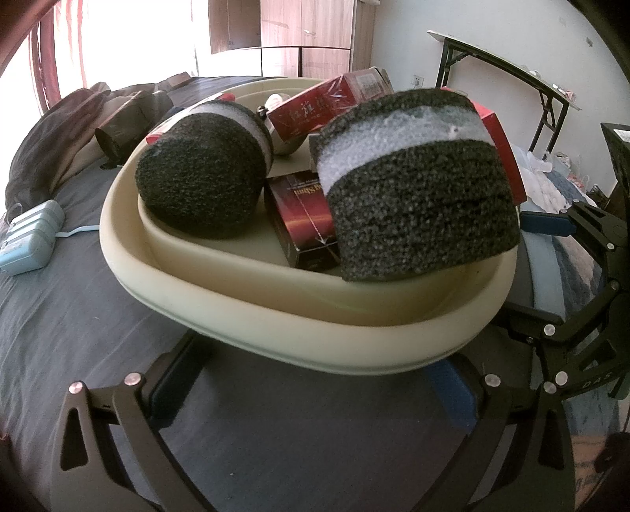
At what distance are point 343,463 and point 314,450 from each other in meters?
0.015

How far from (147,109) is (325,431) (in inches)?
11.12

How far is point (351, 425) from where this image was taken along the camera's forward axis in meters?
0.090

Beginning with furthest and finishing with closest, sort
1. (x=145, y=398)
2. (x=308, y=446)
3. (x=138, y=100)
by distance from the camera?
(x=138, y=100) → (x=308, y=446) → (x=145, y=398)

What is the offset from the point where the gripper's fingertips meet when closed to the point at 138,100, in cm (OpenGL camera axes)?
(-16.7, 18.6, -1.9)

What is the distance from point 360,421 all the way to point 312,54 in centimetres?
181.7

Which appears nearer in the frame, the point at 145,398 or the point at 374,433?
the point at 145,398

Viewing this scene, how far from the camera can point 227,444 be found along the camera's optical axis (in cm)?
8.2

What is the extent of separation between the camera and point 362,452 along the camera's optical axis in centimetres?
8.1

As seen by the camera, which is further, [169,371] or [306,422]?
[306,422]

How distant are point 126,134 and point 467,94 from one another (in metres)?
2.051

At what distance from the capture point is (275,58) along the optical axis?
129.7 cm

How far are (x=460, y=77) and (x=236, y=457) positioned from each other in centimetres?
211.8

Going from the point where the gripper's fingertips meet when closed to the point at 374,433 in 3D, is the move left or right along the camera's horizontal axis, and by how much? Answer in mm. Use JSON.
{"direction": "right", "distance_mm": 30}

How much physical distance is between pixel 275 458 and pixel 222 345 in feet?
0.194

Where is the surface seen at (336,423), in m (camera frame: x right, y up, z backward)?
(0.011, -0.075, -0.090)

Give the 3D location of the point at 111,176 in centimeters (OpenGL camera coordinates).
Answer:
(-17.2, 7.0, -14.5)

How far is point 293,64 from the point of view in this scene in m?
1.291

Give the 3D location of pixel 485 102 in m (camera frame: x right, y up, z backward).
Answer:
(1.309, 1.166, -1.175)

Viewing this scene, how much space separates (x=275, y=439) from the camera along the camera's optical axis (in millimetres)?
85

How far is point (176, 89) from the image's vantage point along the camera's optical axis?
0.287 m

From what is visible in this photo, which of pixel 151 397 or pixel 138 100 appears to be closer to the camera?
pixel 151 397

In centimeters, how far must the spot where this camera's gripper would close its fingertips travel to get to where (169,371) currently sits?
8.0

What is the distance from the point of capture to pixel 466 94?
1.223 m

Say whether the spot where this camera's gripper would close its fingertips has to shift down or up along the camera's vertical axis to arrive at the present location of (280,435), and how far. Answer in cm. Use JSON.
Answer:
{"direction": "down", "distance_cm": 4.5}

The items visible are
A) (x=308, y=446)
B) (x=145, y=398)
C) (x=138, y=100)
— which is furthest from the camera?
(x=138, y=100)

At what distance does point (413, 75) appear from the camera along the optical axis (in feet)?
4.376
